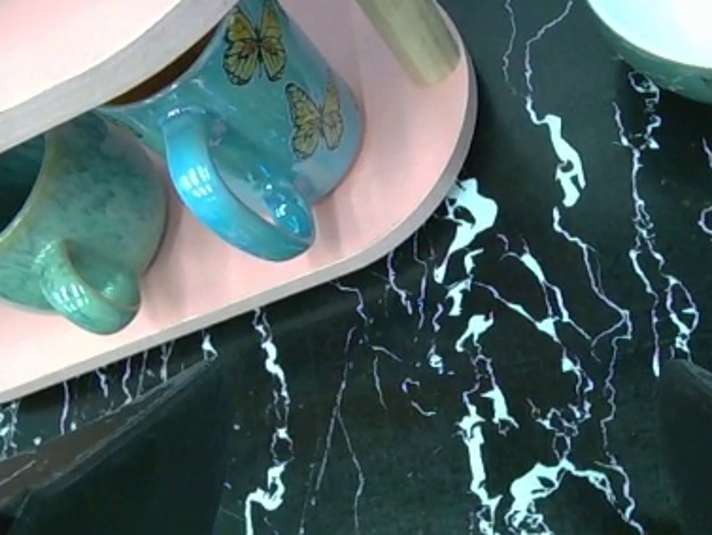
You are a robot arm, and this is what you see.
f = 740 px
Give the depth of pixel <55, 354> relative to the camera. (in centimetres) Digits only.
42.9
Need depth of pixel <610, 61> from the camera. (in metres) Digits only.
0.364
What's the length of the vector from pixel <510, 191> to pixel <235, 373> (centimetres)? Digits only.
17.5
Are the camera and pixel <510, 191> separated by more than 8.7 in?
yep
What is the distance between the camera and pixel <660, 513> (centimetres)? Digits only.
29.0
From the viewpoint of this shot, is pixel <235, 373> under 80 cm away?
yep
